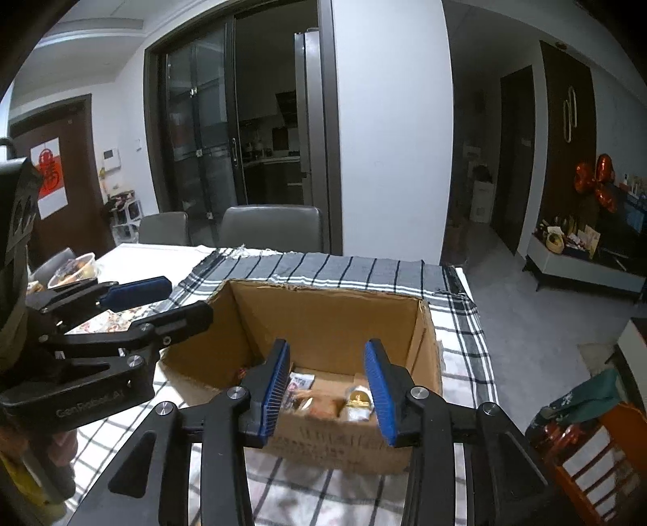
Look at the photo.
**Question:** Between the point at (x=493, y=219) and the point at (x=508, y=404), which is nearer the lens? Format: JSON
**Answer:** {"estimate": "point at (x=508, y=404)"}

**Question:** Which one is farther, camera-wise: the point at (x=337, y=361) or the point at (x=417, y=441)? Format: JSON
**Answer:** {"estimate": "point at (x=337, y=361)"}

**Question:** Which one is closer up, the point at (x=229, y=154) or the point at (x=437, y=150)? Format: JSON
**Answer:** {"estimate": "point at (x=437, y=150)"}

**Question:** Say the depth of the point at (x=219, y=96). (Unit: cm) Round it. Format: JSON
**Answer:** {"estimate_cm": 123}

